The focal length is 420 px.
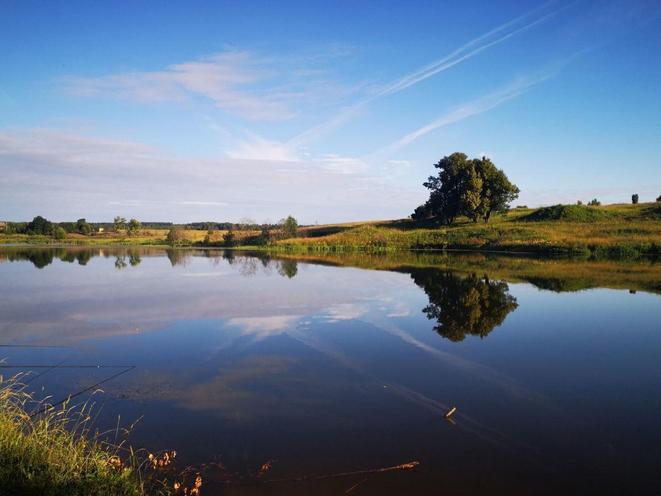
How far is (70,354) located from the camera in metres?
7.95

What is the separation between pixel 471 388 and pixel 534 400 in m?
0.84

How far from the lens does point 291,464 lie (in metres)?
4.21

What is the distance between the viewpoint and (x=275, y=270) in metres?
25.3

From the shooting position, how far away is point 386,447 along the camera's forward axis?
4.55 m

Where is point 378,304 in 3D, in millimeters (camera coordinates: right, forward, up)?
(1514, 13154, -1774)

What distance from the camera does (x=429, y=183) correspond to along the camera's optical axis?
55.2 m

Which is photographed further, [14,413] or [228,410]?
[228,410]

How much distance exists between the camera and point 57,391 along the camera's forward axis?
6069 mm

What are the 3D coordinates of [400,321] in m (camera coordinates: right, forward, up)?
(1.81, 10.83, -1.89)

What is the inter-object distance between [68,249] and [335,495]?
56.3m

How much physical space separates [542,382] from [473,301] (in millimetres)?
6765

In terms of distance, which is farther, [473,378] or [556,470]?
[473,378]

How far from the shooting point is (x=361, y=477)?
158 inches

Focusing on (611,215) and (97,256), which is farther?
(611,215)

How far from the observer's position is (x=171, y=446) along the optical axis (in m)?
4.55

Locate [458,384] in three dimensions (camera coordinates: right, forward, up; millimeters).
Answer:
(1956, 6412, -2082)

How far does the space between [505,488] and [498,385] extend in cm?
270

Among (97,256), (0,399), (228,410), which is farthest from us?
(97,256)

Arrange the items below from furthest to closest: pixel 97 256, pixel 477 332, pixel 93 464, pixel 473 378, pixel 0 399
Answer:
pixel 97 256, pixel 477 332, pixel 473 378, pixel 0 399, pixel 93 464

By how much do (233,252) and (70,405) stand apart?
1657 inches

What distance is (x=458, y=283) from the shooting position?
17.2 meters

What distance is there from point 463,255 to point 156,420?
33.0 meters
